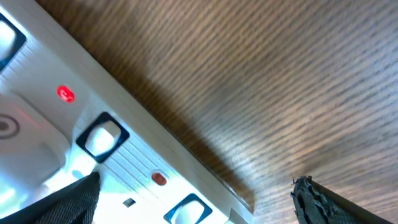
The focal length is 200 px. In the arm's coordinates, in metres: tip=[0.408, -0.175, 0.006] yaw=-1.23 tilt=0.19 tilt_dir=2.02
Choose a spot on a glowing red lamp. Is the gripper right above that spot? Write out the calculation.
Glowing red lamp: at (65, 93)
Spot straight below the gripper: (196, 185)
Error right in the picture ≈ -0.055 m
Error up in the picture ≈ 0.044 m
Picture right, in the arm's axes = (cos(yaw), sin(yaw)) = (cos(-1.23), sin(-1.23)) = (0.334, -0.942)
Picture up, in the arm's axes = (-sin(yaw), cos(yaw)) = (0.942, 0.334)
Move = error right × picture right + error up × picture up = -0.055 × (0.334, -0.942) + 0.044 × (0.942, 0.334) = (0.023, 0.067) m
New position = tip + move = (0.408, -0.175) + (0.023, 0.067) = (0.431, -0.108) m
Length of the move = √(0.023² + 0.067²) = 0.071 m
Lined up (within 0.02 m)? 0.071 ≥ 0.02, so no
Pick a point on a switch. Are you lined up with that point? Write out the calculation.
Switch: at (93, 155)
Spot straight below the gripper: (196, 185)
Error right in the picture ≈ -0.045 m
Error up in the picture ≈ 0.016 m
Picture right, in the arm's axes = (cos(yaw), sin(yaw)) = (cos(-1.23), sin(-1.23)) = (0.334, -0.942)
Picture up, in the arm's axes = (-sin(yaw), cos(yaw)) = (0.942, 0.334)
Move = error right × picture right + error up × picture up = -0.045 × (0.334, -0.942) + 0.016 × (0.942, 0.334) = (0.000, 0.048) m
New position = tip + move = (0.408, -0.175) + (0.000, 0.048) = (0.408, -0.127) m
Length of the move = √(0.000² + 0.048²) = 0.048 m
Lined up (within 0.02 m)? 0.048 ≥ 0.02, so no
